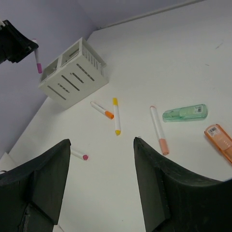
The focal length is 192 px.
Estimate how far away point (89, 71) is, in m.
0.57
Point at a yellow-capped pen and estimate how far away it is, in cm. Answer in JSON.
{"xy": [116, 116], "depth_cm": 48.6}
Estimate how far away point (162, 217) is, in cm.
7.2
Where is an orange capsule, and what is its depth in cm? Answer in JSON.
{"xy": [227, 148], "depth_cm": 28.5}
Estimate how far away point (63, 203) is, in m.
0.45
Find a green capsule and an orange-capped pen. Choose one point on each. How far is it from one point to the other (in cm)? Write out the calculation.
Green capsule: pixel (185, 113), depth ≈ 36.1 cm
Orange-capped pen: pixel (102, 109), depth ≈ 53.6 cm
Offset across the image ≈ 16.4 cm
Depth offset = 53.6 - 36.1 = 17.5 cm
Distance = √(offset across the image² + depth offset²) = √(16.4² + 17.5²) = 24.0 cm
